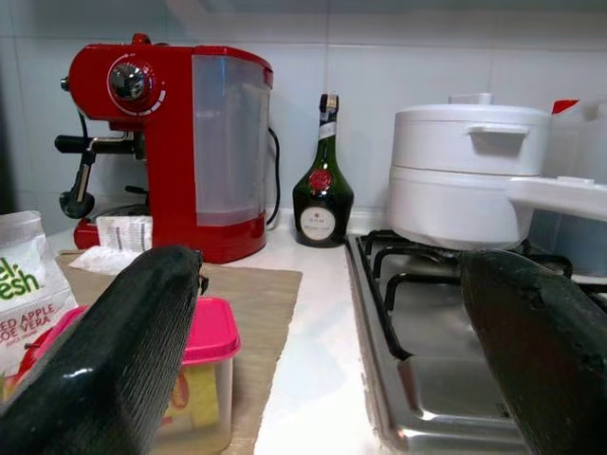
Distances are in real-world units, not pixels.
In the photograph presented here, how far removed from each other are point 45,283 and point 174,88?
321 mm

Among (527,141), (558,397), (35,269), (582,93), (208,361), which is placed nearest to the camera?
(558,397)

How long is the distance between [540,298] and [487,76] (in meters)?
0.69

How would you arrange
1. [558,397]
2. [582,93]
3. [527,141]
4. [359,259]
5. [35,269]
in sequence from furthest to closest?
[582,93] → [359,259] → [527,141] → [35,269] → [558,397]

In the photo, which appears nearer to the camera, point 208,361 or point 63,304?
point 208,361

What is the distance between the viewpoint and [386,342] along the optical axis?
31.3 cm

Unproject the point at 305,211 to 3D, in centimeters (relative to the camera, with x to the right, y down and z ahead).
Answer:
(0.7, -1.8, 60.0)

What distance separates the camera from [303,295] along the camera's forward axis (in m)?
0.43

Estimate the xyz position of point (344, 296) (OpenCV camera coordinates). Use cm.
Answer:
(4.9, 8.2, 43.4)

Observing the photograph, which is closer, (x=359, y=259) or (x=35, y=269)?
(x=35, y=269)

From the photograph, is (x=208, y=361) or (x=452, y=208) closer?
(x=208, y=361)

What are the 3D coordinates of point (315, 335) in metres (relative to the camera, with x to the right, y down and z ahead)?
(0.012, 0.100, 0.344)

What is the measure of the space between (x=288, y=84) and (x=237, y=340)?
55.1cm

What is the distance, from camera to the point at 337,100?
0.59m

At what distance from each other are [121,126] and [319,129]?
0.28 meters

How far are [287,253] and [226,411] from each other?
38.0 centimetres

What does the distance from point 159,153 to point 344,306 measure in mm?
300

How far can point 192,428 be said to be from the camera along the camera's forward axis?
0.20m

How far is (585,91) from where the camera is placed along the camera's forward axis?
643mm

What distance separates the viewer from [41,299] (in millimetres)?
218

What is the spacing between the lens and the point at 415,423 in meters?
0.22

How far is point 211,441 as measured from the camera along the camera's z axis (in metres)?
0.20

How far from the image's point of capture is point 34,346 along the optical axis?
211mm
